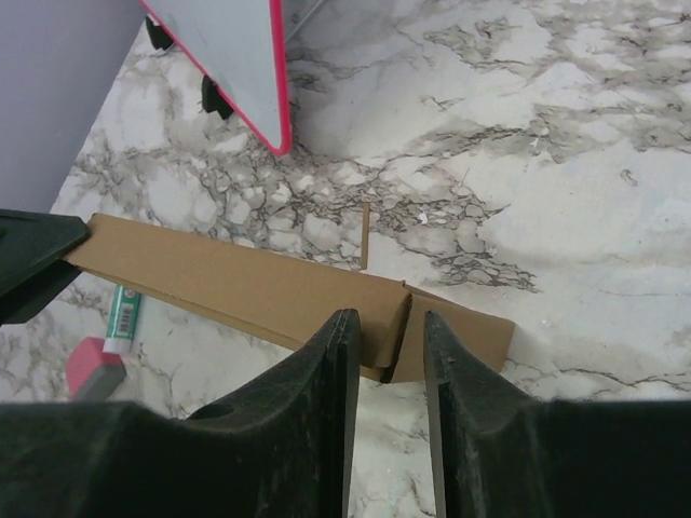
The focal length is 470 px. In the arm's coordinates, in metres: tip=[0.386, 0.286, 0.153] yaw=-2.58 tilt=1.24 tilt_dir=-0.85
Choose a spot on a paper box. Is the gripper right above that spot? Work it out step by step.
Paper box: pixel (263, 291)
Spot straight below the gripper: (397, 323)
Gap right in the image ≈ -0.055 m
Gap up in the image ≈ 0.016 m
Image right, in the arm's axes = (cos(yaw), sin(yaw)) = (cos(-2.58), sin(-2.58)) = (-0.846, -0.533)
Image up, in the arm's axes = (-sin(yaw), cos(yaw)) = (0.533, -0.846)
Move = gap right * image right + gap up * image up = -0.055 * (-0.846, -0.533) + 0.016 * (0.533, -0.846) = (0.055, 0.016) m
New position = tip + move = (0.386, 0.286) + (0.055, 0.016) = (0.441, 0.302) m
Distance to move = sqrt(0.055^2 + 0.016^2) = 0.057 m
Lined up (within 0.02 m)? 0.057 >= 0.02, so no
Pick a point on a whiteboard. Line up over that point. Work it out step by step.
Whiteboard: pixel (226, 31)
Spot straight below the gripper: (397, 323)
Gap right in the image ≈ -0.166 m
Gap up in the image ≈ 0.241 m
Image right, in the arm's axes = (cos(yaw), sin(yaw)) = (cos(-2.58), sin(-2.58)) = (-0.846, -0.533)
Image up, in the arm's axes = (-sin(yaw), cos(yaw)) = (0.533, -0.846)
Move = gap right * image right + gap up * image up = -0.166 * (-0.846, -0.533) + 0.241 * (0.533, -0.846) = (0.269, -0.115) m
New position = tip + move = (0.386, 0.286) + (0.269, -0.115) = (0.655, 0.171) m
Distance to move = sqrt(0.269^2 + (-0.115)^2) = 0.293 m
Lined up to begin with (within 0.02 m)? 0.293 >= 0.02, so no
